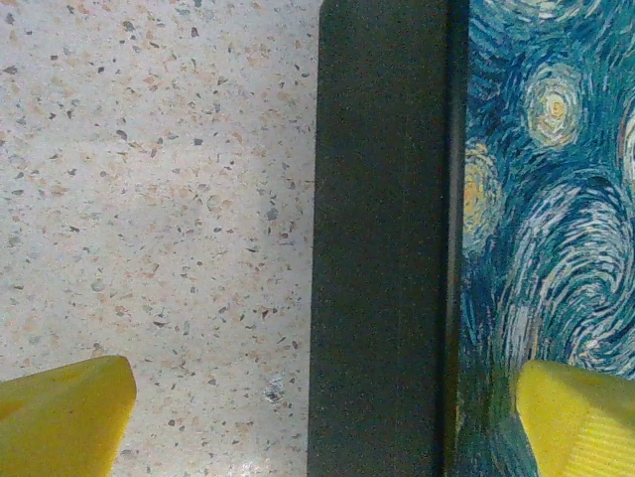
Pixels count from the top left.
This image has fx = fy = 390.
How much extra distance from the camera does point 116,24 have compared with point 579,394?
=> 6.1 cm
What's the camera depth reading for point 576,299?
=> 9.8 cm
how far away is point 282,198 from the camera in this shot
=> 15.6 cm
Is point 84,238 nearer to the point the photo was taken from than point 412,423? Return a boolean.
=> false
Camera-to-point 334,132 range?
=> 13.5 cm
